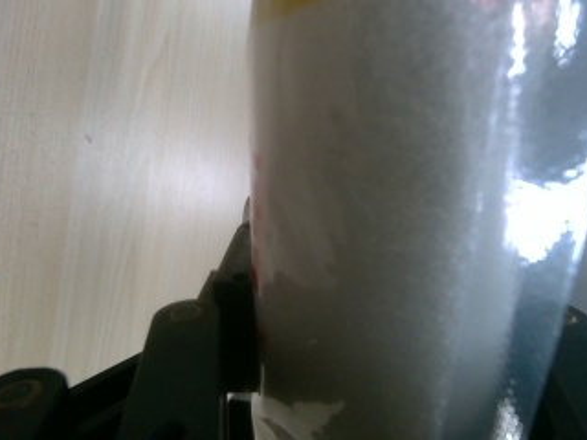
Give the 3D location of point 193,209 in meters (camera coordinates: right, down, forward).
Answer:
(-0.087, -0.009, 0.351)

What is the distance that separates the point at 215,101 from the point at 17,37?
0.207 m

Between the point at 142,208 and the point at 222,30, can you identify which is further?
the point at 222,30

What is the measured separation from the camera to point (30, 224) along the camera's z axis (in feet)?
0.590

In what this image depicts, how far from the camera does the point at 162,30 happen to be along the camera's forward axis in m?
0.259

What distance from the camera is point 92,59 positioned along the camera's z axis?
0.660ft

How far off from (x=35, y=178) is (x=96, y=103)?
2.09 inches

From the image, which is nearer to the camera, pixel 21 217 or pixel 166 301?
pixel 21 217

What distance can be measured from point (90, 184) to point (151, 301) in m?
0.117

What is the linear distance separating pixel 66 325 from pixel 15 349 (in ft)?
0.105

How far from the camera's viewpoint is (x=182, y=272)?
349 millimetres

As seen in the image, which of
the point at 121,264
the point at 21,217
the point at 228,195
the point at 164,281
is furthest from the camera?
the point at 228,195

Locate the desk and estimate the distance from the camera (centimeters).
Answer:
(59,184), 19.4 centimeters

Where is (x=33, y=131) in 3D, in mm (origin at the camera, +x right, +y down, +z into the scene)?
(-111, -38, 174)

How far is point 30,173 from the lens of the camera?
17.5 cm

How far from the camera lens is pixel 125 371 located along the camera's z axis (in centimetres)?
7.0

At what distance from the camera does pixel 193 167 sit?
0.338m

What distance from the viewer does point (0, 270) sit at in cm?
16.9

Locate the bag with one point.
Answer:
[398,211]
